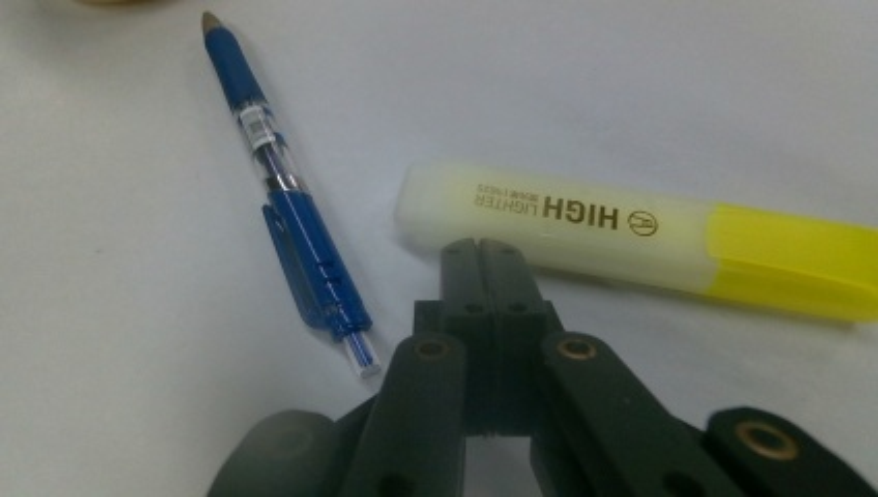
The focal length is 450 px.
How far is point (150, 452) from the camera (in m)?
0.11
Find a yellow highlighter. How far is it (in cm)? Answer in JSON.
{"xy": [785, 261], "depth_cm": 10.5}
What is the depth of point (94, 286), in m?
0.13
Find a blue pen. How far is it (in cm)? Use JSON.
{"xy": [317, 278], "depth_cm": 11.6}
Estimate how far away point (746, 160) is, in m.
0.13
